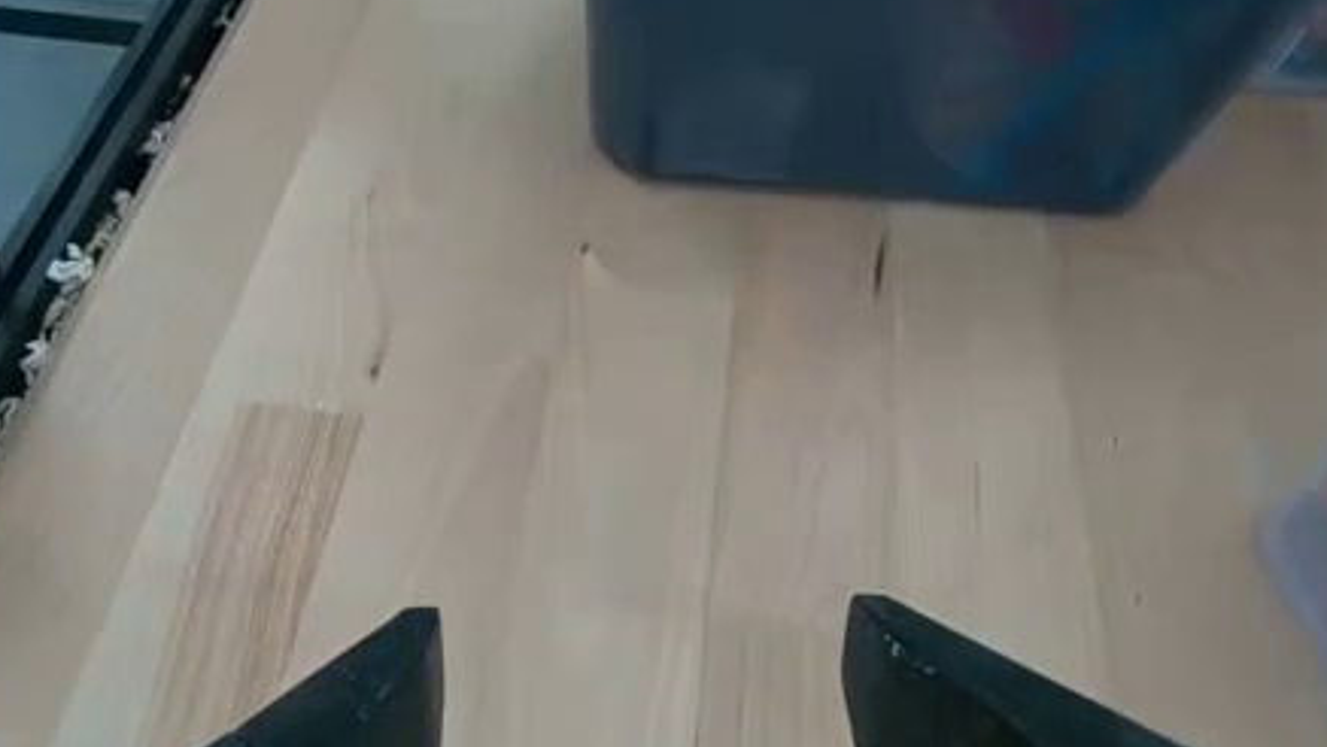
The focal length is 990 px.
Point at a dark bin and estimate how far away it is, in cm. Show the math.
Position in the image: (997, 77)
Endpoints: (592, 77), (1239, 83)
Size in the image = √((1239 − 592)² + (83 − 77)²) = 647 px
Real size ≈ 17.2 cm
Depth = focal length × real size ÷ size in the image = 990 × 17.2 ÷ 647 = 26.3 cm
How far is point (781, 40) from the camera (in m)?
0.266
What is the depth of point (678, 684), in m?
0.227
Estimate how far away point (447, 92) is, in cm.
34.0
